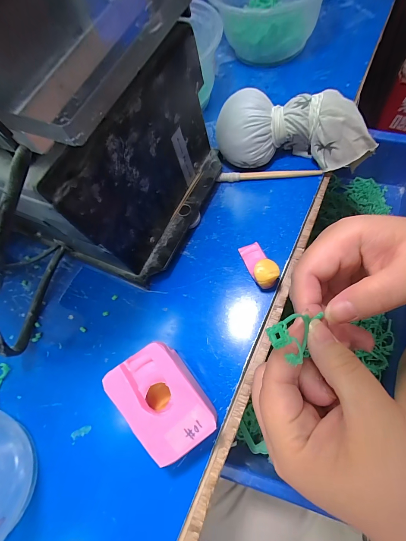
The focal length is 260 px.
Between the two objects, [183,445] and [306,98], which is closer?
[183,445]

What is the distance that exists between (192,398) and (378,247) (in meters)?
0.143

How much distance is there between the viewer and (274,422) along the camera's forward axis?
0.115 metres

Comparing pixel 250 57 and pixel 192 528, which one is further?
pixel 250 57

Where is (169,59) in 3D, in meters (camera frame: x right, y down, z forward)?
(-0.020, -0.133, 0.189)

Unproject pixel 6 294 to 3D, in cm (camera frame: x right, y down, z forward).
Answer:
(-18.9, 2.7, 27.8)

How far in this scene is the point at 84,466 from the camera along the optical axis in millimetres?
192

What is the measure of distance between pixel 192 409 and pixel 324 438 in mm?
86

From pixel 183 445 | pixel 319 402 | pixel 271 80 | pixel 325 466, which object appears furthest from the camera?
pixel 271 80

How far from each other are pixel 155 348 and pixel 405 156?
397 mm

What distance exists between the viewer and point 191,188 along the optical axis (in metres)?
0.262

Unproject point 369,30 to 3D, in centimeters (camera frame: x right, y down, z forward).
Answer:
(19.9, -27.9, 32.3)

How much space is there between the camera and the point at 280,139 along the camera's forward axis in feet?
0.831

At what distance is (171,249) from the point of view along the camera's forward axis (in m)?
0.240

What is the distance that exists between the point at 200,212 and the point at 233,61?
22.2 centimetres

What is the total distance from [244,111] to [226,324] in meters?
0.184

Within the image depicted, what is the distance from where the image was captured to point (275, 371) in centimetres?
12.5

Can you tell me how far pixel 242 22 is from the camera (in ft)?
0.972

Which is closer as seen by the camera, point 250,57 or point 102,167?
point 102,167

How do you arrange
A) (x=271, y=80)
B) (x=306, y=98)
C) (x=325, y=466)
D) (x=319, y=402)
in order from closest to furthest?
(x=325, y=466) < (x=319, y=402) < (x=306, y=98) < (x=271, y=80)

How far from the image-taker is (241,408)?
18.9 cm

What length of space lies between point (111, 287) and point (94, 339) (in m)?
0.049

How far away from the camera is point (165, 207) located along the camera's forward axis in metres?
0.239
